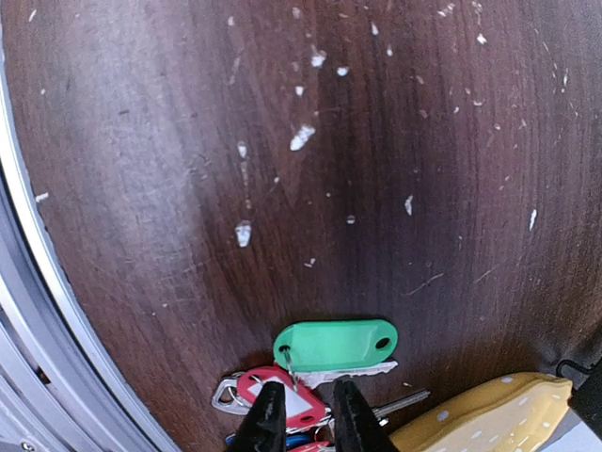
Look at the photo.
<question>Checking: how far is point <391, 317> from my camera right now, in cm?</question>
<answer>About 11.5 centimetres.</answer>
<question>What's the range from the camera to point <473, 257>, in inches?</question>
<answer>Roughly 4.4 inches from the viewpoint.</answer>
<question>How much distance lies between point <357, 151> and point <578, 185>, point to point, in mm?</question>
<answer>116 millimetres</answer>
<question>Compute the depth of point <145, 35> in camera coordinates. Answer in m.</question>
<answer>That's 0.069 metres.</answer>
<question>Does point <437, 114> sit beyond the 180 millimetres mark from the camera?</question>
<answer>No</answer>
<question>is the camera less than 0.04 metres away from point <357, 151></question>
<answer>No</answer>
